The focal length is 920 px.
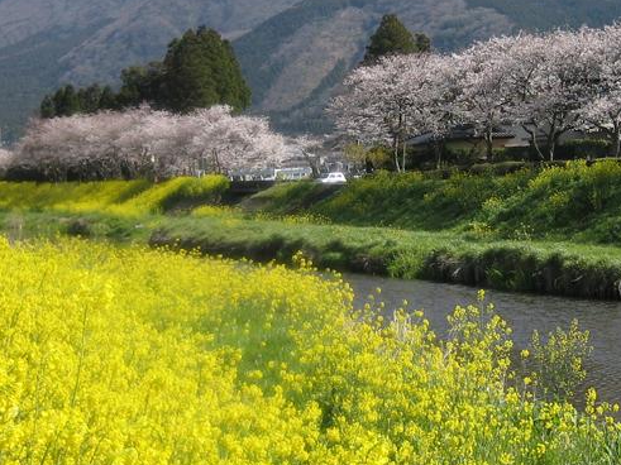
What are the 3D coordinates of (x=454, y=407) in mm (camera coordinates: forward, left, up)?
(7426, -1154, -1396)

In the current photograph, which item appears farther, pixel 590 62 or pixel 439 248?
pixel 590 62

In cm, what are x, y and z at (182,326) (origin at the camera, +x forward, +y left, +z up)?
(1097, 149, -110)

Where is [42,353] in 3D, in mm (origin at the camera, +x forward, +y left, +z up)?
(6239, 1770, -793)

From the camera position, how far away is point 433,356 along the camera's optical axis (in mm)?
8909

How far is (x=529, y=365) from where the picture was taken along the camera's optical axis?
465 inches

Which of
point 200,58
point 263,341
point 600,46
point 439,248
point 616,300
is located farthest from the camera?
point 200,58

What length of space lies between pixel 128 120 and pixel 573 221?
44.3 m

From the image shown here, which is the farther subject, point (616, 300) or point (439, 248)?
point (439, 248)

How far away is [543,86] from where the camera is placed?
41.8m

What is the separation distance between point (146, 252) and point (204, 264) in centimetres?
241

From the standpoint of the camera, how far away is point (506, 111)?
4560 centimetres

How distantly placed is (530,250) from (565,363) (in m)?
9.95

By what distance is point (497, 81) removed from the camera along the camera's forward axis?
43.9 metres

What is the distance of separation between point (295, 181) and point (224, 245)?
53.5 ft

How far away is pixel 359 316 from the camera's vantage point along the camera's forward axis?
12.6 metres

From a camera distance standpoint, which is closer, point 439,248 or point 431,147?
point 439,248

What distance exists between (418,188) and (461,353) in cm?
2654

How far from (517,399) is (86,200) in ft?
166

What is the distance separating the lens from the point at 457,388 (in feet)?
26.5

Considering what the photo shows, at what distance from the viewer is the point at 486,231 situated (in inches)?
1111

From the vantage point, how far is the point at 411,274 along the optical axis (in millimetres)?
23493

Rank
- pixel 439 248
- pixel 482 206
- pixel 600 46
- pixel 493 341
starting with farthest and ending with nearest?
pixel 600 46
pixel 482 206
pixel 439 248
pixel 493 341
